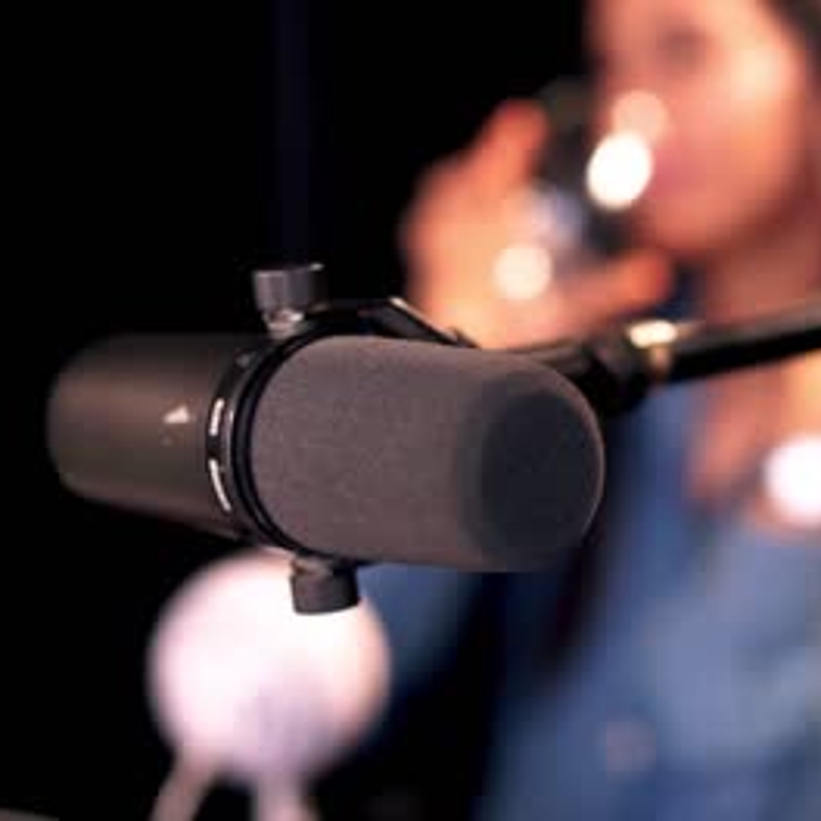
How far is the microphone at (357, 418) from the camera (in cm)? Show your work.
Edge pixels: (87, 348), (564, 551)
Actual span across the line of sight ≈ 16.1 cm
Span in pixels = √((564 − 87)² + (551 − 348)²) = 518 px
Focal length ≈ 1600 px
Depth = focal length × actual span ÷ span in pixels = 1600 × 16.1 ÷ 518 = 49.7 cm
